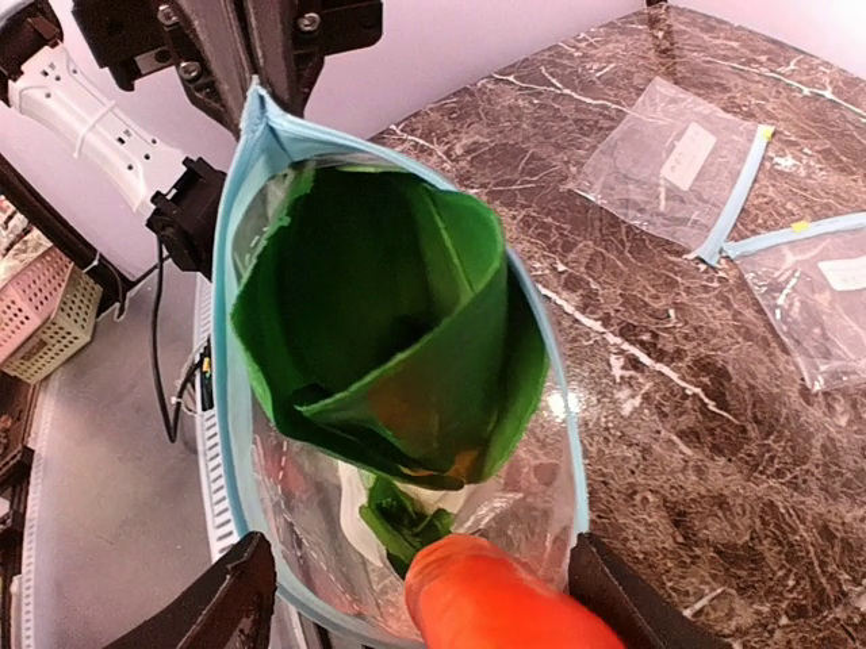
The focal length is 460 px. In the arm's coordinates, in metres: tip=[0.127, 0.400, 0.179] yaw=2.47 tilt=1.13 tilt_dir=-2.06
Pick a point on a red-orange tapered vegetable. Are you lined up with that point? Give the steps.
Red-orange tapered vegetable: at (474, 598)
Going straight down, the gripper lands at: (422, 560)
Gap right in the picture ≈ 0.014 m
Gap up in the picture ≈ -0.010 m
Picture right, in the arm's axes = (cos(yaw), sin(yaw)) = (cos(2.47), sin(2.47)) = (-0.783, 0.622)
Picture up, in the arm's axes = (-sin(yaw), cos(yaw)) = (-0.622, -0.783)
Move = gap right * picture right + gap up * picture up = 0.014 * (-0.783, 0.622) + (-0.010) * (-0.622, -0.783) = (-0.005, 0.017) m
New position = tip + move = (0.127, 0.400) + (-0.005, 0.017) = (0.122, 0.417) m
Length of the move = sqrt((-0.005)^2 + 0.017^2) = 0.018 m
Lined up (within 0.02 m)? 0.018 < 0.02, so yes
